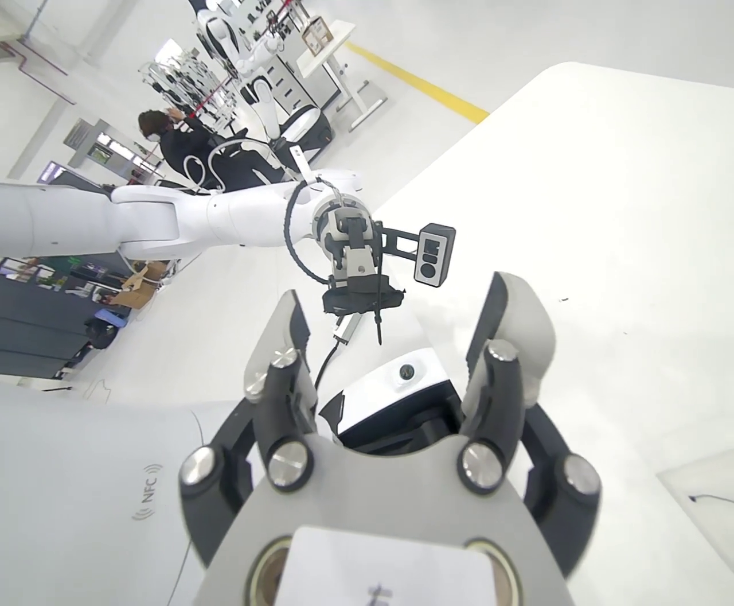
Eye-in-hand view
I want to know how far pixel (609, 125) is from the camera. -> About 0.460 m.
Say the depth of pixel (395, 19). -> It's roughly 3.337 m from the lens.
From where this photo was taken, how far away is pixel (269, 66)? -> It's 2.949 m away.
Looking at this photo, what's the depth of pixel (676, 71)? -> 1.145 m from the camera.
So how far away from us is pixel (237, 459) in this picture? -> About 0.071 m from the camera.
Distance of pixel (420, 43) from the lens? -> I'd say 2.683 m.
